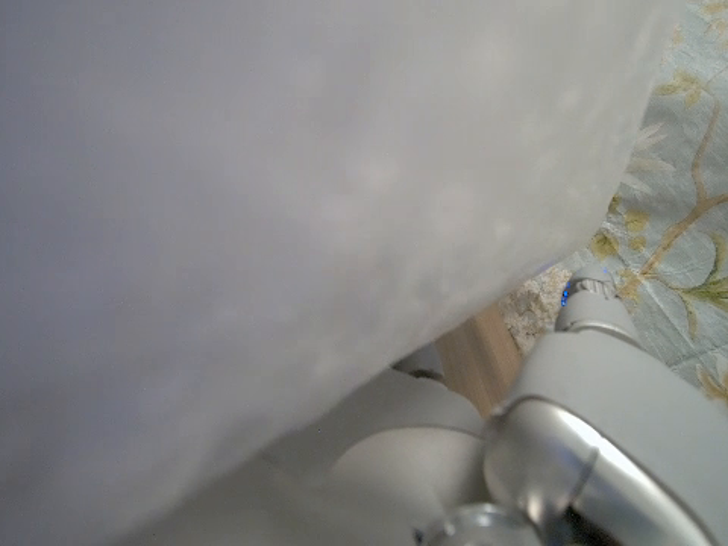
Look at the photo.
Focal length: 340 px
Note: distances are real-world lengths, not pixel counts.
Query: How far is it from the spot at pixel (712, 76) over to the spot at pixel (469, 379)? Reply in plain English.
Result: Somewhere around 17.2 in.
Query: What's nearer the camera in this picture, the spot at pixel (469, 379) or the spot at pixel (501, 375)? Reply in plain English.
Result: The closer one is the spot at pixel (469, 379).
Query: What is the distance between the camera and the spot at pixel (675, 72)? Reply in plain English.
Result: Approximately 15.0 in.
